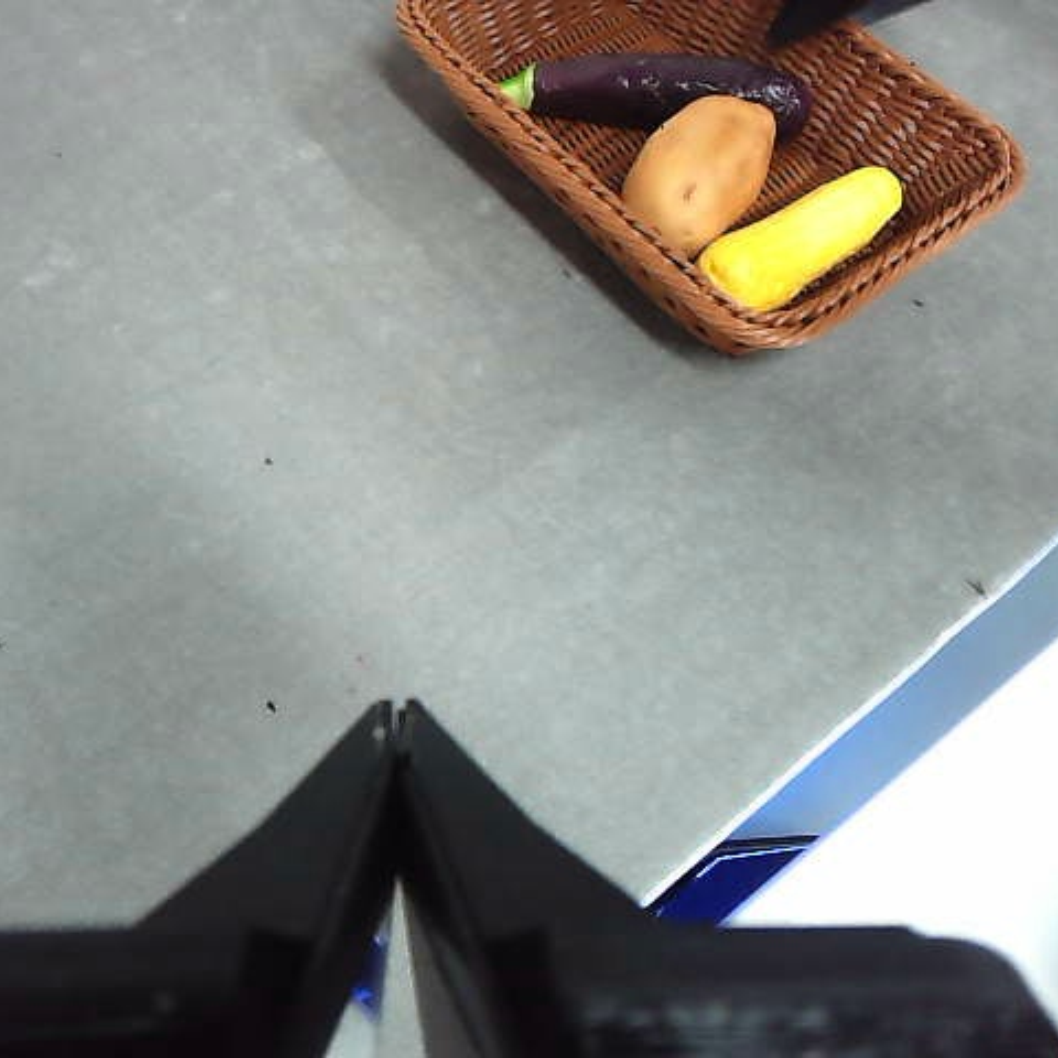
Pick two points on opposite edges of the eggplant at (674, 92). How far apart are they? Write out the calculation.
Physical size ≈ 16.1 cm
Opposite edges: (504, 79), (809, 104)
Apparent size = √((809 - 504)² + (104 - 79)²) = 306 px
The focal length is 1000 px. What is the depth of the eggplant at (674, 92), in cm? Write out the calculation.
Depth = focal length × physical size / apparent size = 1000 × 16.1 / 306 = 52.6 cm
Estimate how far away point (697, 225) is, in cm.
48.0
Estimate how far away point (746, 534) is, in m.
0.457
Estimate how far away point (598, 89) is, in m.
0.537
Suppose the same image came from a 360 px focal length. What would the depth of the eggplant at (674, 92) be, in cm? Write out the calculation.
Depth = focal length × physical size / apparent size = 360 × 16.1 / 306 = 18.9 cm
